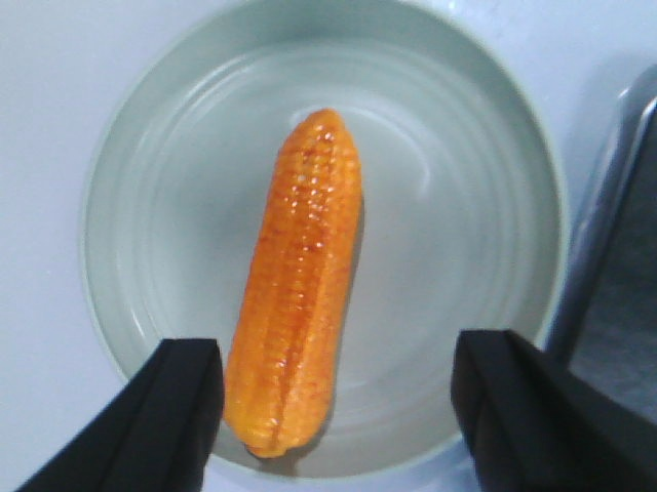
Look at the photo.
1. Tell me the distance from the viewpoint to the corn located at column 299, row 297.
18.9cm.
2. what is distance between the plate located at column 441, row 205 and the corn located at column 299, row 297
7.7cm.
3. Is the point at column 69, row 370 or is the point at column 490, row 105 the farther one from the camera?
The point at column 69, row 370.
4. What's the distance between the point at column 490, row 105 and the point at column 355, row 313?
10.4cm.
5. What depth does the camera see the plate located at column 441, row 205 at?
21.9cm.
